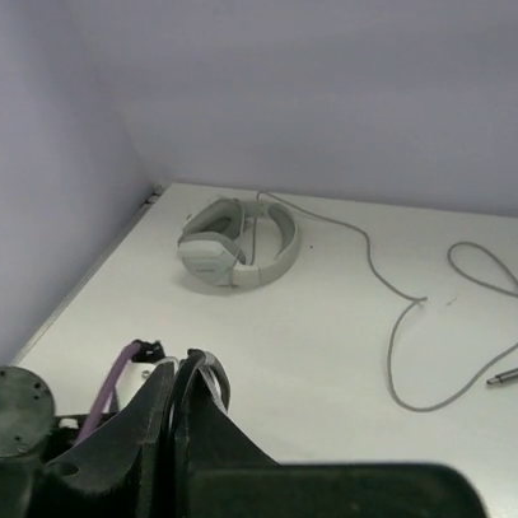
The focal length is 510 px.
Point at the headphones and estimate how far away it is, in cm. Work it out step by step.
Position in the image: (210, 253)
Edge pixels: (178, 239), (298, 247)
Apparent size = sqrt((298 - 178)^2 + (247 - 239)^2) = 120 px
Physical size: about 20.3 cm
Depth = focal length * physical size / apparent size = 510 * 20.3 / 120 = 86.3 cm
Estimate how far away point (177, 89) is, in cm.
94.4
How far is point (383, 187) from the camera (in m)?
0.857
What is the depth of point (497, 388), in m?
0.600
